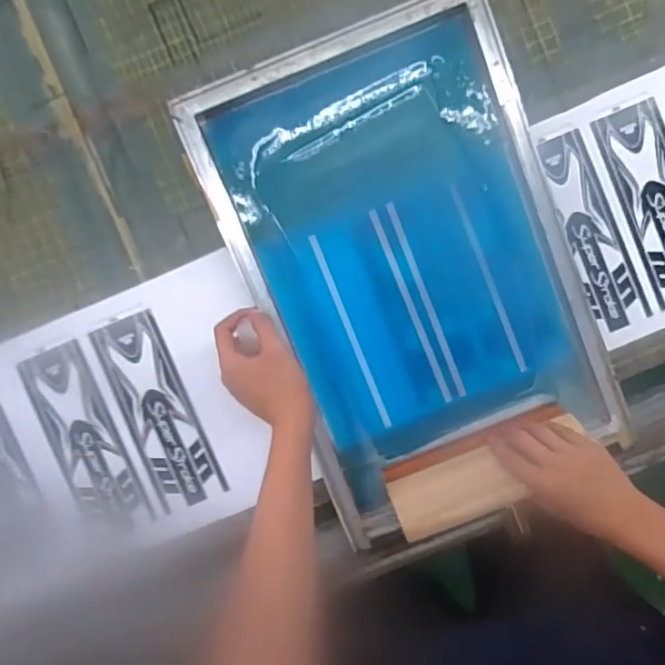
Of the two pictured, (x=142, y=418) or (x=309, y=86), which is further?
(x=142, y=418)

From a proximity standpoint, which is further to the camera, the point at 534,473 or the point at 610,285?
the point at 610,285

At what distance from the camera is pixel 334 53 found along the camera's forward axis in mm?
642

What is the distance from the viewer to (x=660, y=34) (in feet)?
2.295

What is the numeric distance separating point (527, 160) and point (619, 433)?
1.231ft

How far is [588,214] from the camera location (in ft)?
2.307

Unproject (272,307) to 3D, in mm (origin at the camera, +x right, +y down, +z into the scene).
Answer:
(-76, -31, 659)

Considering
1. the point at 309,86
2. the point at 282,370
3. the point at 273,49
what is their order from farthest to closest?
the point at 273,49
the point at 309,86
the point at 282,370

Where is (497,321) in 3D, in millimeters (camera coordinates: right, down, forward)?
(223, -14, 700)

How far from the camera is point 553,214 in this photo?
0.660 metres

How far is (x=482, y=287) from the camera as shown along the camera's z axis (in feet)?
2.284

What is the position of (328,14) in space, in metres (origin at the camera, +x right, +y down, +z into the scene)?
(-0.005, -0.428, 0.712)

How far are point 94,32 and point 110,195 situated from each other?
0.722 ft

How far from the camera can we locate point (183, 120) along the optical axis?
645mm

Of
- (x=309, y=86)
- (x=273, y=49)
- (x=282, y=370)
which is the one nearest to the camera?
(x=282, y=370)

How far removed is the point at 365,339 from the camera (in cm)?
70.1

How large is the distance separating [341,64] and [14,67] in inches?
17.67

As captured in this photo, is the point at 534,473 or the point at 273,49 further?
the point at 273,49

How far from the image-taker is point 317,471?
68.6 cm

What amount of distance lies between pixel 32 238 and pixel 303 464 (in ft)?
1.681

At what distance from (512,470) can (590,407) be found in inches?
6.89

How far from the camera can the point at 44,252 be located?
0.737 metres

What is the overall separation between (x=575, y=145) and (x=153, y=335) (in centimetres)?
62.9
